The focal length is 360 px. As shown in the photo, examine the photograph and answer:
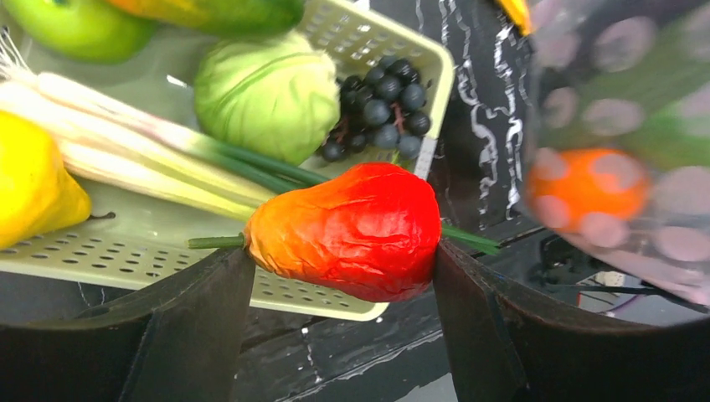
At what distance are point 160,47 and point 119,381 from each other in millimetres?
271

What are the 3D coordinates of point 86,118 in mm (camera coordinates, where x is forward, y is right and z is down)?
(212, -156, -51)

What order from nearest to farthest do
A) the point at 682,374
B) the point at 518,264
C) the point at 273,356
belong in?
the point at 682,374, the point at 273,356, the point at 518,264

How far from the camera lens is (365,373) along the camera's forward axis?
0.370m

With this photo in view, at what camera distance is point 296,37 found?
231 millimetres

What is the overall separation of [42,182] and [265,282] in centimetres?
14.6

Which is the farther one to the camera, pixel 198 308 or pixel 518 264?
pixel 518 264

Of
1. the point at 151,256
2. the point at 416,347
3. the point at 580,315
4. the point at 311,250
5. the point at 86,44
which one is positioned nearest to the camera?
the point at 580,315

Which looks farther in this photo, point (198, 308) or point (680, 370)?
point (198, 308)

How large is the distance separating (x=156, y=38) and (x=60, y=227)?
14.7cm

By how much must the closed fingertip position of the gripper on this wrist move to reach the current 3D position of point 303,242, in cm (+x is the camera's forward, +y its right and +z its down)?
(-2.8, -1.3, -0.5)

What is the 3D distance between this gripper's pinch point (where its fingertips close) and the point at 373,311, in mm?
134

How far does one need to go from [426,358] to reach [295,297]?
0.689 ft

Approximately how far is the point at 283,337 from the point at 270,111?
0.217 m

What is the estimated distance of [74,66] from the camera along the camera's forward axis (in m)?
0.245

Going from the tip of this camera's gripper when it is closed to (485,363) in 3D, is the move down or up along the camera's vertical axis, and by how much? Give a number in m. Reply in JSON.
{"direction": "down", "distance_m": 0.023}

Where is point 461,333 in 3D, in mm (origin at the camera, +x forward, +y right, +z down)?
(109, 34, 39)

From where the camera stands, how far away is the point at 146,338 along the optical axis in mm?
68

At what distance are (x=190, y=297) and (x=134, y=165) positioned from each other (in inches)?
7.07

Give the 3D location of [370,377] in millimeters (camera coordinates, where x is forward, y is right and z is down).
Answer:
(372, 23, 178)

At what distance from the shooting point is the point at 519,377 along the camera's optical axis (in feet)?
0.240

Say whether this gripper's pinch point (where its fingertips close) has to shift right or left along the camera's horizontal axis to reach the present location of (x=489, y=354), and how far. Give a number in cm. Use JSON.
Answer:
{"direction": "right", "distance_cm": 3.7}

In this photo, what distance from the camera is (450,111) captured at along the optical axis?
366mm

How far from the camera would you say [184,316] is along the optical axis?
0.276ft

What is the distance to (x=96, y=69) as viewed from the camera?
251 mm

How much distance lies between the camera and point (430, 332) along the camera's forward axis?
39.4cm

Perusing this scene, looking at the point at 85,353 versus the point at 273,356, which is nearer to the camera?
the point at 85,353
